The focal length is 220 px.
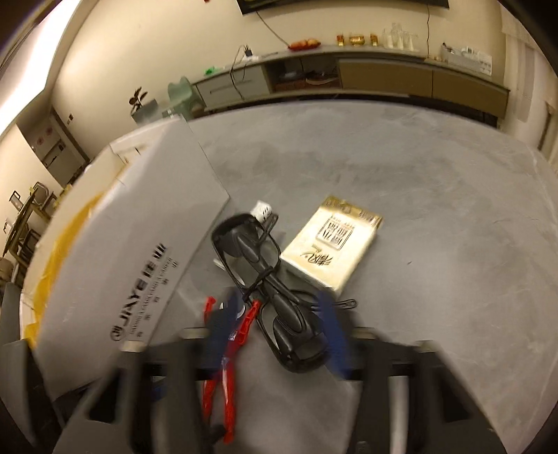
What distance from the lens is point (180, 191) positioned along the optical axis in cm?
18.6

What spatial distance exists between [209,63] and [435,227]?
2058 millimetres

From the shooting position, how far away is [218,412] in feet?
0.413

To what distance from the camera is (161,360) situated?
6.2cm

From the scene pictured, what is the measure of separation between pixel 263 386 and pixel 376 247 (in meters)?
0.148

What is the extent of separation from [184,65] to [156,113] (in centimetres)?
64.2

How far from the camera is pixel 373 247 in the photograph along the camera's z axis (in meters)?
0.174

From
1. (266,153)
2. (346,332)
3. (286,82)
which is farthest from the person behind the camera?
(286,82)

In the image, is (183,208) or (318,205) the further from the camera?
(318,205)

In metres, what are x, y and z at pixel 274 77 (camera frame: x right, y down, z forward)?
(-0.030, -1.114, 1.198)

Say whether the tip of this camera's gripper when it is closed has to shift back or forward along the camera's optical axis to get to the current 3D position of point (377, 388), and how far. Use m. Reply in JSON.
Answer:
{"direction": "back", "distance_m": 0.081}

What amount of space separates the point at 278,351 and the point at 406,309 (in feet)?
0.332

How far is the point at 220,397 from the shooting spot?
0.134m

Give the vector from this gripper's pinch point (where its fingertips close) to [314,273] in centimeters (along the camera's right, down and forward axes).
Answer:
(2.4, -1.0, 2.2)

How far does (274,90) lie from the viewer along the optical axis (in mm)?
1241

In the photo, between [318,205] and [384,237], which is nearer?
[384,237]

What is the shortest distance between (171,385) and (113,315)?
0.447 feet

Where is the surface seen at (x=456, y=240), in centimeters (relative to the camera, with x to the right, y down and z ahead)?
(16.8, 0.3, 15.0)

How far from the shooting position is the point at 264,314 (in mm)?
167

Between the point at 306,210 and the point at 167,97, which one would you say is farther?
the point at 167,97

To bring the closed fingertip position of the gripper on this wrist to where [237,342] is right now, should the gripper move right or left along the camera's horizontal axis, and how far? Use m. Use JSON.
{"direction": "left", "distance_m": 0.034}

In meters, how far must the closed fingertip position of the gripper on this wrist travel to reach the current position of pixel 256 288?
0.041

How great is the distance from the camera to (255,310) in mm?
162

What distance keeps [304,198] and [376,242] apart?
0.296 feet

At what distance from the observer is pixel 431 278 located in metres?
0.142

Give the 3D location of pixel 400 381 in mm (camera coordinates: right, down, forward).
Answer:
(87, 103, 108)

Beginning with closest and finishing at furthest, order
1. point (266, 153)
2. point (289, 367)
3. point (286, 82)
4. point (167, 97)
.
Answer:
point (289, 367), point (266, 153), point (286, 82), point (167, 97)
